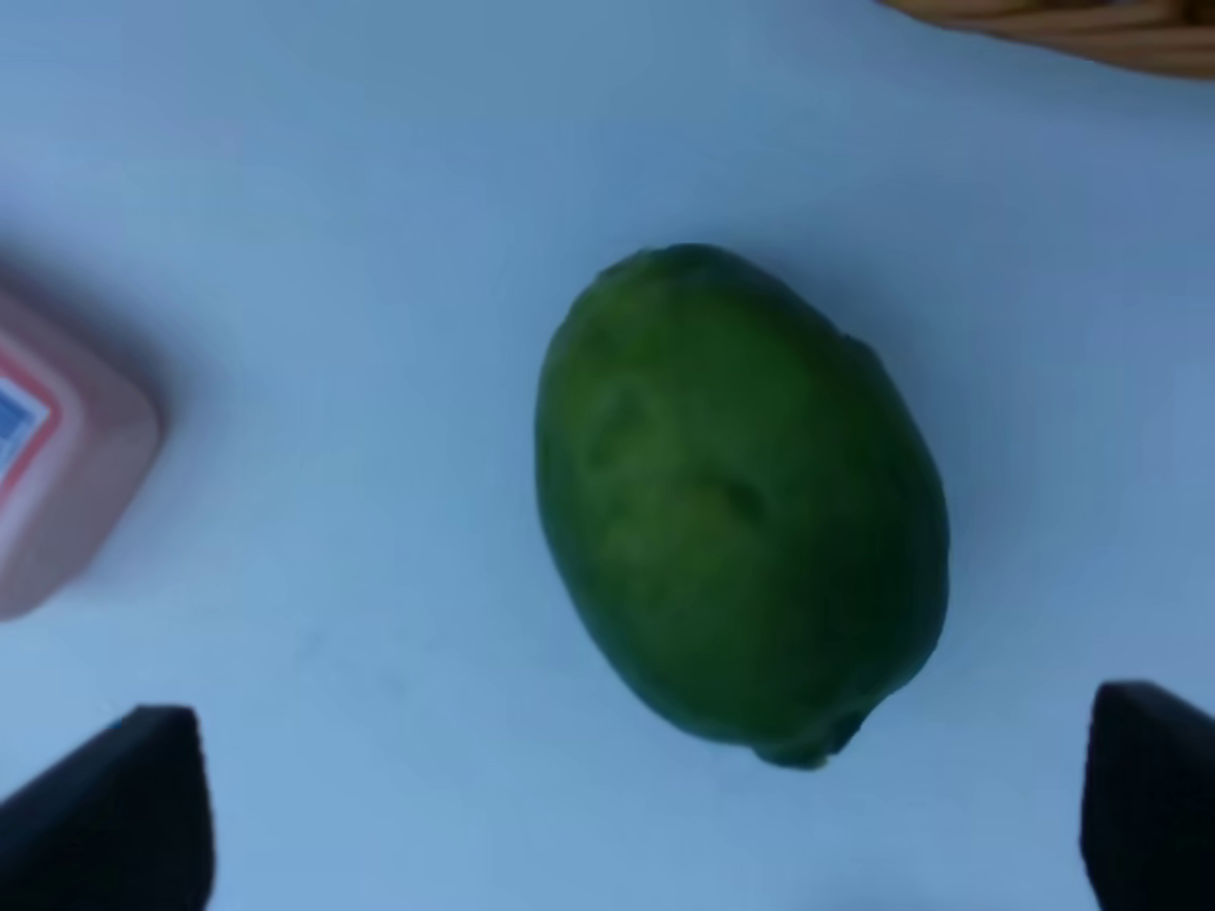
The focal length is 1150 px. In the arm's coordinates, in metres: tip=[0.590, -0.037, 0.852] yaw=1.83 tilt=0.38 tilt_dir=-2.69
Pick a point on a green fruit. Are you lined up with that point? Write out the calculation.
Green fruit: at (745, 520)
Where the gripper would land: (643, 648)
Offset right in the picture ≈ 0.015 m
Offset up in the picture ≈ 0.020 m
Picture right, in the arm's axes = (cos(yaw), sin(yaw)) = (cos(1.83), sin(1.83)) = (-0.256, 0.967)
Picture up, in the arm's axes = (-sin(yaw), cos(yaw)) = (-0.967, -0.256)
Move = offset right × picture right + offset up × picture up = 0.015 × (-0.256, 0.967) + 0.020 × (-0.967, -0.256) = (-0.023, 0.009) m
Goal = tip + move = (0.590, -0.037) + (-0.023, 0.009) = (0.567, -0.028) m
Length of the move = √((-0.023)² + 0.009²) = 0.025 m
Lined up (within 0.02 m)? 0.025 ≥ 0.02, so no
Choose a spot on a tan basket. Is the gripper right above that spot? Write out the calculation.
Tan basket: at (1153, 37)
Where the gripper would land: (643, 648)
Offset right in the picture ≈ 0.074 m
Offset up in the picture ≈ 0.090 m
Picture right, in the arm's axes = (cos(yaw), sin(yaw)) = (cos(1.83), sin(1.83)) = (-0.256, 0.967)
Picture up, in the arm's axes = (-sin(yaw), cos(yaw)) = (-0.967, -0.256)
Move = offset right × picture right + offset up × picture up = 0.074 × (-0.256, 0.967) + 0.090 × (-0.967, -0.256) = (-0.106, 0.049) m
Goal = tip + move = (0.590, -0.037) + (-0.106, 0.049) = (0.484, 0.012) m
Length of the move = √((-0.106)² + 0.049²) = 0.117 m
Lined up (within 0.02 m)? 0.117 ≥ 0.02, so no
